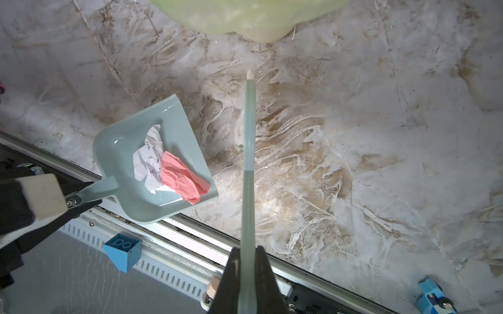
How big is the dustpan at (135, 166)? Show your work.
Real span ≈ 12.4 cm
Edges: (117, 122), (158, 220)
Span in the image = sqrt((158 - 117)^2 + (220 - 122)^2) = 106 px
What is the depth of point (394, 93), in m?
0.234
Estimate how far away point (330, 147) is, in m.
0.257
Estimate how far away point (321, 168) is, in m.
0.263
